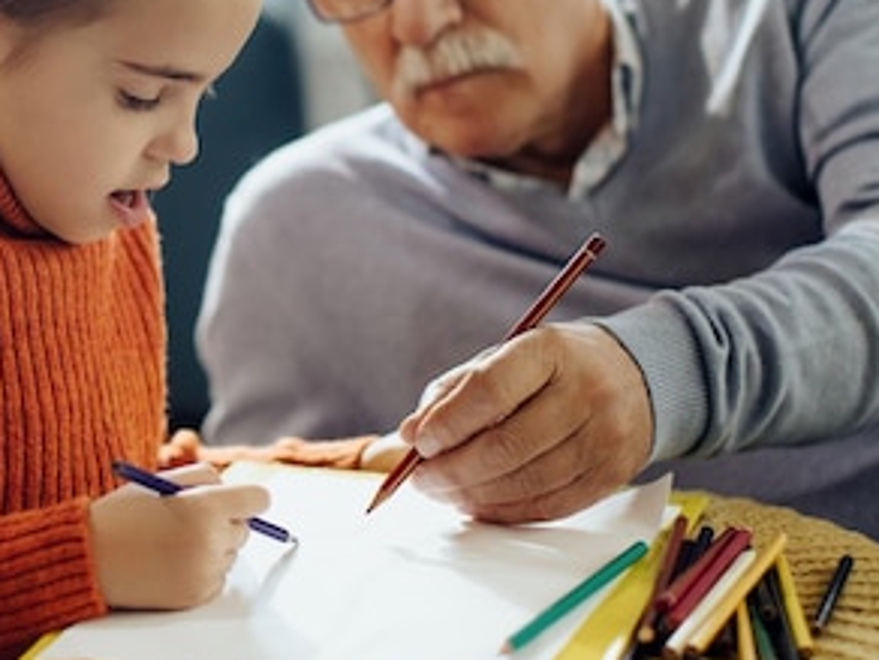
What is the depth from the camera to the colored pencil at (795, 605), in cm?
97.3
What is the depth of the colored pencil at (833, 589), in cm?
102.3
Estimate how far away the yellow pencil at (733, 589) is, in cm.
98.4
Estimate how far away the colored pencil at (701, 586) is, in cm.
99.7
